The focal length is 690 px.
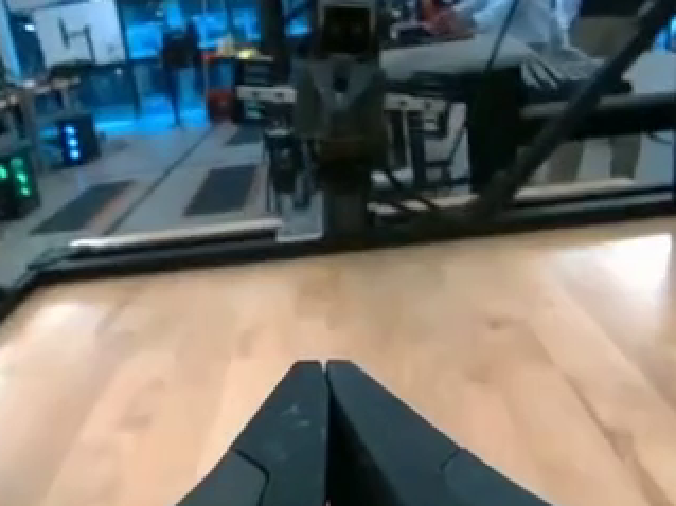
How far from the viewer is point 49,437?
45.5cm

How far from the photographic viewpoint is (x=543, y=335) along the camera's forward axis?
0.524m

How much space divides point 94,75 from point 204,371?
17.211 ft

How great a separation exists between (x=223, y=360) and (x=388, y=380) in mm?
138

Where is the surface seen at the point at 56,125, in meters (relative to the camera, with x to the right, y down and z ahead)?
(-2.204, -0.994, 5.205)

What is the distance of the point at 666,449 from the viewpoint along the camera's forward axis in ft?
1.252

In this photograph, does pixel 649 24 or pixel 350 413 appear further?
pixel 649 24

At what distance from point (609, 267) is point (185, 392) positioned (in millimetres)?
391

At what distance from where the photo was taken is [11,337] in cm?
63.0

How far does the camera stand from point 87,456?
428 millimetres

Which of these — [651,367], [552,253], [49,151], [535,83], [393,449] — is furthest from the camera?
[49,151]

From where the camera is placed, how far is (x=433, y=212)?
2.546ft

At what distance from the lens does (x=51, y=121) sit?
5194mm

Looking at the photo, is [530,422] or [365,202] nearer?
[530,422]

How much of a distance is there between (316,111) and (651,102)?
2.268 ft

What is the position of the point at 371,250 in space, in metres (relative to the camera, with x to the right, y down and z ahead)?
(0.035, -0.002, 0.758)

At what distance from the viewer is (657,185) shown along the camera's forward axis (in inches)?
30.97

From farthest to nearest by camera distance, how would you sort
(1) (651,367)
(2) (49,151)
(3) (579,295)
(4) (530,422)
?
(2) (49,151), (3) (579,295), (1) (651,367), (4) (530,422)

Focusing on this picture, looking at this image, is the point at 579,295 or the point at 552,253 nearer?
the point at 579,295

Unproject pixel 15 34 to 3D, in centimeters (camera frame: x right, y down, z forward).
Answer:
(-245.6, -166.6, 505.8)

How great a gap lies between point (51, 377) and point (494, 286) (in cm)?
38.8

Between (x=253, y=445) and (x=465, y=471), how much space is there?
0.022 meters

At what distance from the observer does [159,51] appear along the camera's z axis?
208.19 inches
